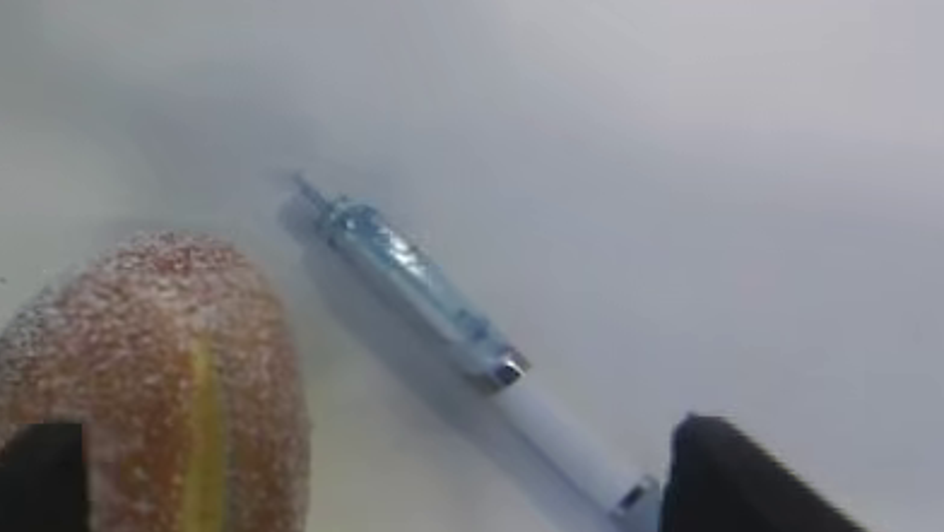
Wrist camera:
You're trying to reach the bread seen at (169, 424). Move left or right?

Left

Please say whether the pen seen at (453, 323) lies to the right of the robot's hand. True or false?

True

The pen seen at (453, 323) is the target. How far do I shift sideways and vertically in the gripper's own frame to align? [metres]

Right: 0.02 metres, down: 0.04 metres

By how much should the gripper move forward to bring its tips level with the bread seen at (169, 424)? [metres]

0.05 metres

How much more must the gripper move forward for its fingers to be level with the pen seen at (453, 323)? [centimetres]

11 centimetres

